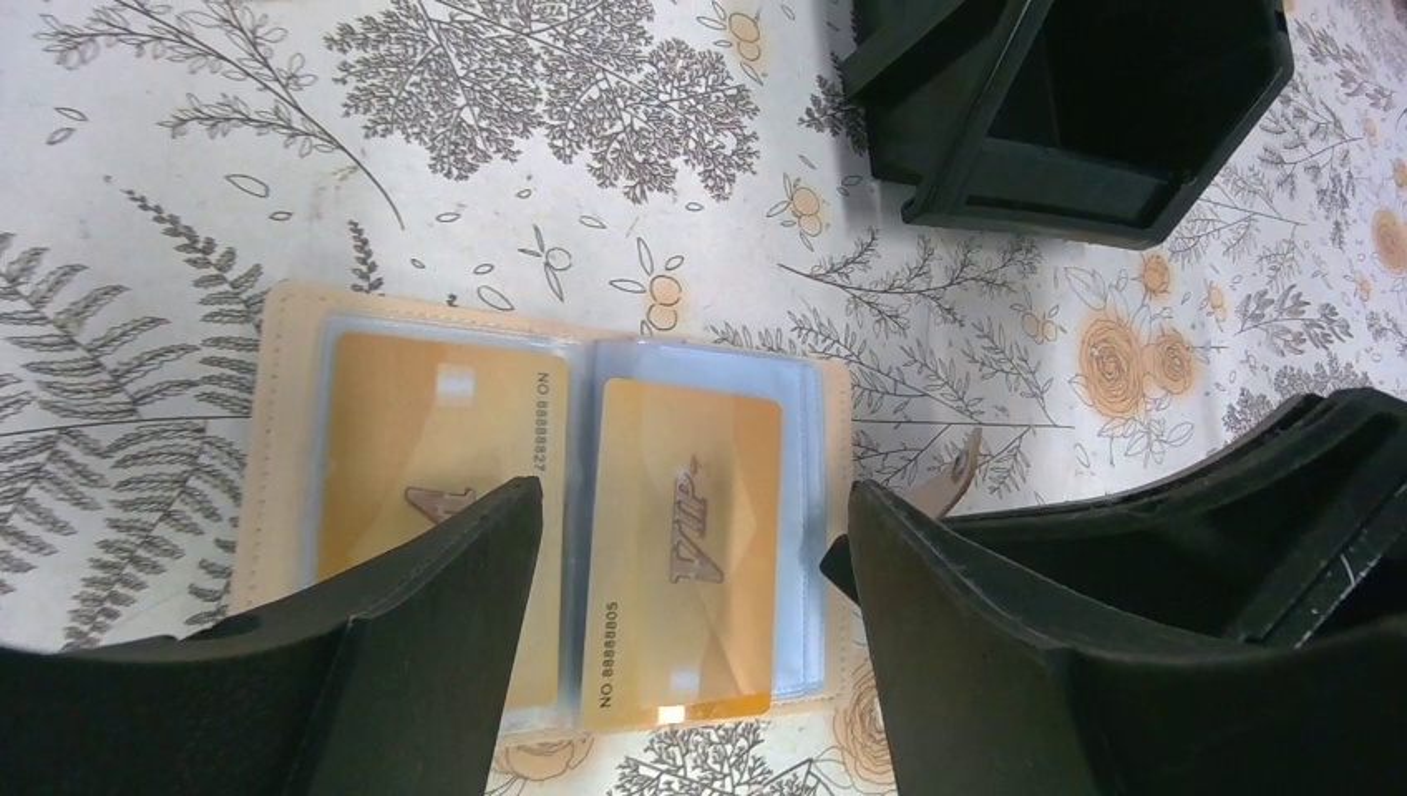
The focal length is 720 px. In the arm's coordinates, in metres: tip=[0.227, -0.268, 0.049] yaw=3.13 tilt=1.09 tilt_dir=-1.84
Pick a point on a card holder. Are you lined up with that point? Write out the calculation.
Card holder: at (681, 438)
Where the gripper would land if lowered straight down: (637, 499)
Offset right in the image ≈ 0.012 m
Offset up in the image ≈ 0.015 m
Image right, in the arm's axes = (cos(yaw), sin(yaw)) = (cos(3.13), sin(3.13)) = (-1.000, 0.012)
Image up, in the arm's axes = (-sin(yaw), cos(yaw)) = (-0.012, -1.000)
Move = offset right × image right + offset up × image up = 0.012 × (-1.000, 0.012) + 0.015 × (-0.012, -1.000) = (-0.012, -0.015) m
New position = tip + move = (0.227, -0.268) + (-0.012, -0.015) = (0.215, -0.283) m
Length of the move = √((-0.012)² + (-0.015)²) = 0.019 m
Lined up (within 0.02 m)? 0.019 < 0.02, so yes
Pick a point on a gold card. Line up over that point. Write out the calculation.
Gold card: at (681, 597)
Where the gripper would land if lowered straight down: (637, 499)
Offset right in the image ≈ 0.012 m
Offset up in the image ≈ -0.025 m
Image right, in the arm's axes = (cos(yaw), sin(yaw)) = (cos(3.13), sin(3.13)) = (-1.000, 0.012)
Image up, in the arm's axes = (-sin(yaw), cos(yaw)) = (-0.012, -1.000)
Move = offset right × image right + offset up × image up = 0.012 × (-1.000, 0.012) + (-0.025) × (-0.012, -1.000) = (-0.012, 0.025) m
New position = tip + move = (0.227, -0.268) + (-0.012, 0.025) = (0.215, -0.243) m
Length of the move = √((-0.012)² + 0.025²) = 0.028 m
Lined up already (within 0.02 m)? 0.028 ≥ 0.02, so no
